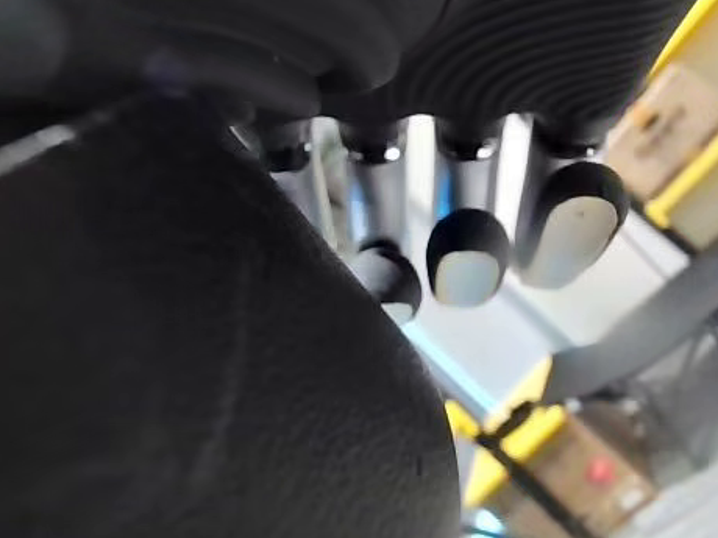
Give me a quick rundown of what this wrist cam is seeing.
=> Dark robot hand parts fill the left and top of the view, with several light-tipped fingers hanging down near the middle. Behind them, out of focus, are a pale surface and brown box-like things with yellow edges.
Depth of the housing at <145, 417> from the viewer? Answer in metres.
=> 0.045m
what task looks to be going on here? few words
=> Unclear, no object visibly being handled
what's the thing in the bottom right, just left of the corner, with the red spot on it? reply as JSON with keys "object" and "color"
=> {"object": "blurry box-like item", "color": "brown"}
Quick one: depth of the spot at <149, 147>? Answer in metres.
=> 0.056m
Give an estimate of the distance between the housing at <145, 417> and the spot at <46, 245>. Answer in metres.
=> 0.018m
